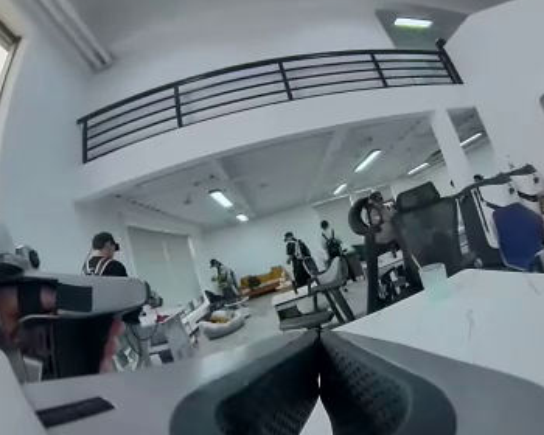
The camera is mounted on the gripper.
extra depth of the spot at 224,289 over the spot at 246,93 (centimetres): 324
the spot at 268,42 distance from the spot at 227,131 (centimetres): 178
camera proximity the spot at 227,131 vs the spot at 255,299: spot at 227,131
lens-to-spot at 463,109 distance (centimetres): 275
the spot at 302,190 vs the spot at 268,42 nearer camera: spot at 268,42
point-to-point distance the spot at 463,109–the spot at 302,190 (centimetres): 402
